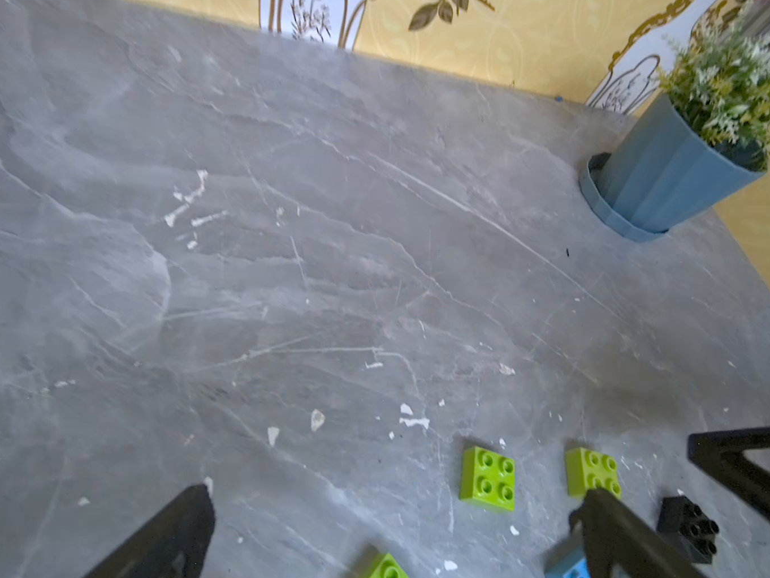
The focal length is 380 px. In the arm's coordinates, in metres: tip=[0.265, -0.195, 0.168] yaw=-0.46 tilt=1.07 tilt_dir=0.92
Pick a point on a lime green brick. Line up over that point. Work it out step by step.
Lime green brick: at (591, 467)
Going straight down, the gripper lands at: (298, 534)
Error right in the picture: about 0.213 m
Error up in the picture: about 0.042 m
Picture right, in the arm's axes = (cos(yaw), sin(yaw)) = (cos(-0.46), sin(-0.46)) = (0.896, -0.444)
Picture up, in the arm's axes = (-sin(yaw), cos(yaw)) = (0.444, 0.896)
Move = error right * picture right + error up * picture up = 0.213 * (0.896, -0.444) + 0.042 * (0.444, 0.896) = (0.209, -0.057) m
Goal = tip + move = (0.265, -0.195) + (0.209, -0.057) = (0.474, -0.252) m
Length of the move = sqrt(0.209^2 + (-0.057)^2) = 0.217 m
Already lined up (within 0.02 m)? 0.217 >= 0.02, so no
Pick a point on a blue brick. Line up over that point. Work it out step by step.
Blue brick: at (569, 574)
Going straight down, the gripper lands at: (298, 534)
Error right in the picture: about 0.174 m
Error up in the picture: about -0.020 m
Picture right, in the arm's axes = (cos(yaw), sin(yaw)) = (cos(-0.46), sin(-0.46)) = (0.896, -0.444)
Picture up, in the arm's axes = (-sin(yaw), cos(yaw)) = (0.444, 0.896)
Move = error right * picture right + error up * picture up = 0.174 * (0.896, -0.444) + (-0.020) * (0.444, 0.896) = (0.147, -0.095) m
Goal = tip + move = (0.265, -0.195) + (0.147, -0.095) = (0.412, -0.290) m
Length of the move = sqrt(0.147^2 + (-0.095)^2) = 0.175 m
Already lined up (within 0.02 m)? 0.175 >= 0.02, so no
